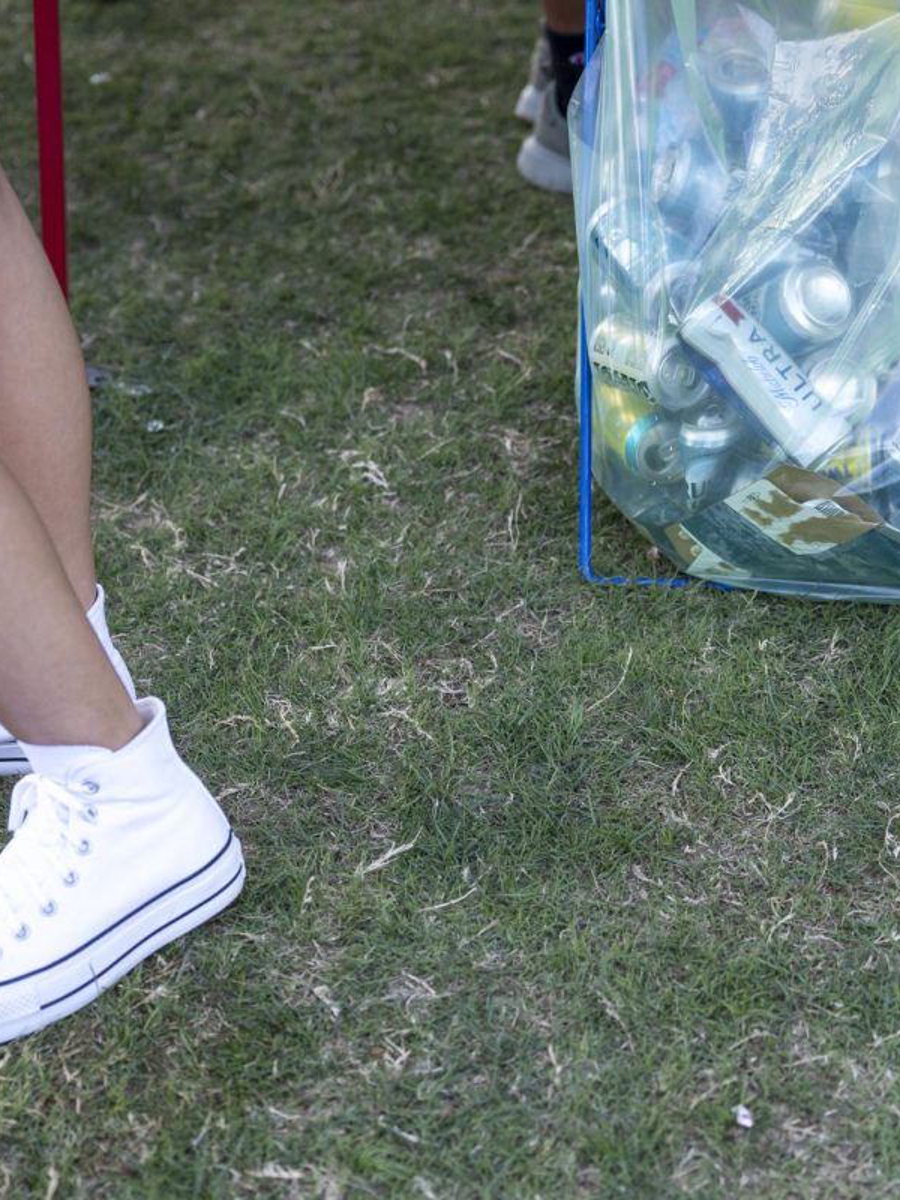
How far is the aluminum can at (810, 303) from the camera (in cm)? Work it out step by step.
Edges: (770, 333), (842, 273)
Physical size parallel to the image plane ≈ 8.6 cm
Size in the image = √((842 − 770)² + (333 − 273)²) = 94 px
Focal length ≈ 1590 px
Distance from the camera = focal length × physical size / size in the image = 1590 × 8.6 / 94 = 145.5 cm
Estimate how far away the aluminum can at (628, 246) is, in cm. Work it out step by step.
Edges: (598, 204), (663, 287)
Physical size parallel to the image plane ≈ 9.9 cm
Size in the image = √((663 − 598)² + (287 − 204)²) = 105 px
Distance from the camera = focal length × physical size / size in the image = 1590 × 9.9 / 105 = 149.9 cm
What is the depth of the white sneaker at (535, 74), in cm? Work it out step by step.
Edges: (544, 34), (517, 119)
Physical size parallel to the image plane ≈ 14.8 cm
Size in the image = √((544 − 517)² + (119 − 34)²) = 89 px
Distance from the camera = focal length × physical size / size in the image = 1590 × 14.8 / 89 = 264.4 cm
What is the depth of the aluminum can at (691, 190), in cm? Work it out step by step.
Edges: (691, 141), (691, 252)
Physical size parallel to the image plane ≈ 10.5 cm
Size in the image = 252 − 141 = 111 px
Distance from the camera = focal length × physical size / size in the image = 1590 × 10.5 / 111 = 150.4 cm
